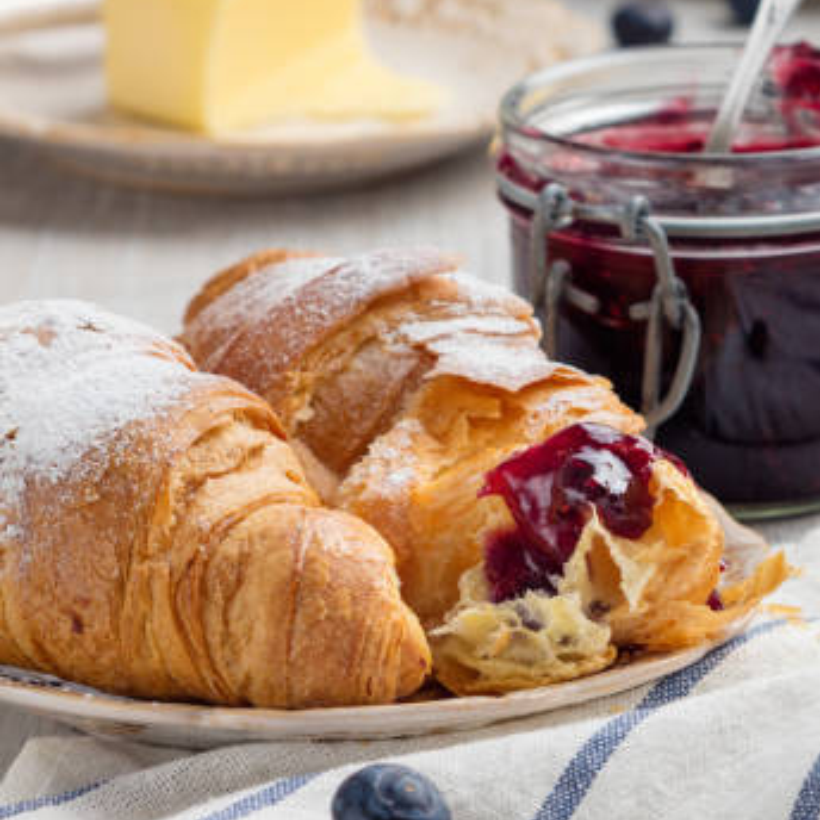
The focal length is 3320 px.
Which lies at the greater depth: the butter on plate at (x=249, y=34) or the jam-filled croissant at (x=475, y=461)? butter on plate
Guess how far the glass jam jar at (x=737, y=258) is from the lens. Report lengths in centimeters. 65.2
